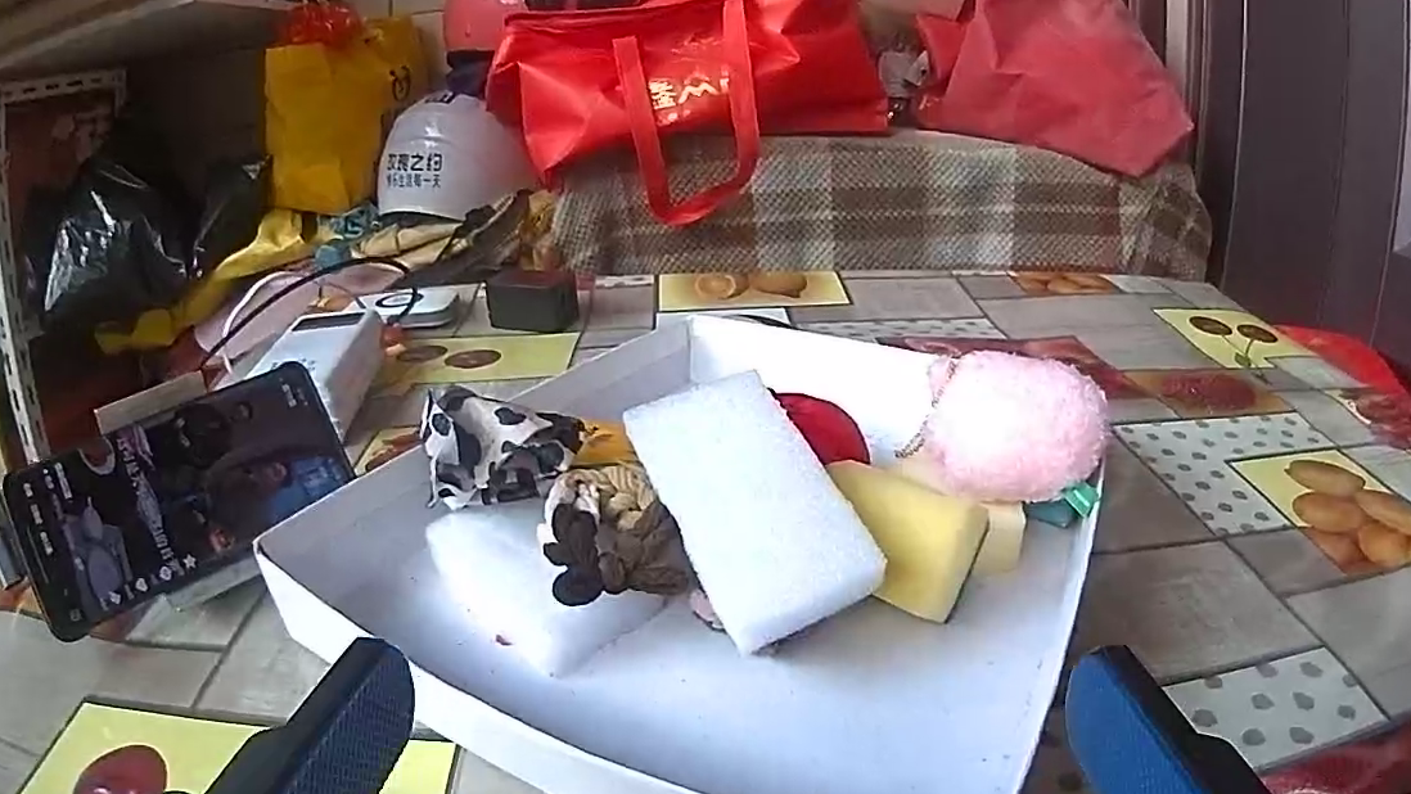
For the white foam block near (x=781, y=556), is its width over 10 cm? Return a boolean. false
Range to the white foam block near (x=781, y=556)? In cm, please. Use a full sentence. The camera sees the white foam block near (x=781, y=556) at a depth of 23.7 cm.
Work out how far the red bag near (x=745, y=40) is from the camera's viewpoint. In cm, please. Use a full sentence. The photo places the red bag near (x=745, y=40) at a depth of 71.3 cm.
